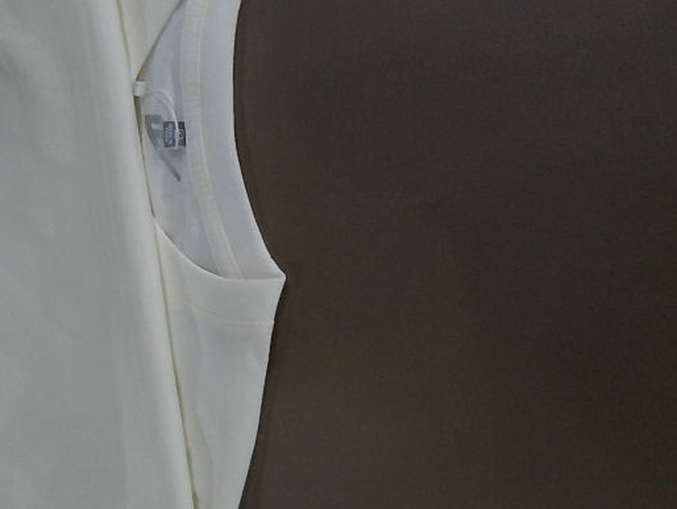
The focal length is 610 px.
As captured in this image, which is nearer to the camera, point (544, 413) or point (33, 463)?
point (544, 413)

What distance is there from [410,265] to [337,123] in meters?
0.078

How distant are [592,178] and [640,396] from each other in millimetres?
91

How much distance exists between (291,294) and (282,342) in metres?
0.024

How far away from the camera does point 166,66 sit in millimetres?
325

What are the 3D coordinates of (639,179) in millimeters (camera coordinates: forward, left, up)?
(245, -122, 30)

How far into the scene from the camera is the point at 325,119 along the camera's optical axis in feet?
0.973

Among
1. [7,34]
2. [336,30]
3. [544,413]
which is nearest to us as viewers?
[544,413]

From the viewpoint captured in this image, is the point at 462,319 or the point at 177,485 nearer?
the point at 462,319

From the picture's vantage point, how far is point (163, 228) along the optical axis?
0.324 metres

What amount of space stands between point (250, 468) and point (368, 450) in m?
0.063

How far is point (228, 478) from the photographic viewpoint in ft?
0.988

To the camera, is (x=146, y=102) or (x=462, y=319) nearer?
(x=462, y=319)

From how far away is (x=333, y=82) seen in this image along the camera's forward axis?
0.296 metres

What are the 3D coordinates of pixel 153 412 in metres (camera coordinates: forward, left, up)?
(0.317, 0.096, -0.082)

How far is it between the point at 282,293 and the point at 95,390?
124mm

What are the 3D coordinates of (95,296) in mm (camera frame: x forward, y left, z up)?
(337, 133, -23)

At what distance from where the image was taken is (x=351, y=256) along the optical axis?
0.945ft

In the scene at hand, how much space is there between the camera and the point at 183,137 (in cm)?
32.1

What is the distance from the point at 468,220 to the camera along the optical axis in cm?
26.9

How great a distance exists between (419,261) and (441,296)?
0.061 ft

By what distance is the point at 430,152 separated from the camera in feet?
0.910

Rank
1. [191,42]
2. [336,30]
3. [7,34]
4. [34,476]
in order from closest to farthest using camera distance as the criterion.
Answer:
[336,30]
[191,42]
[34,476]
[7,34]
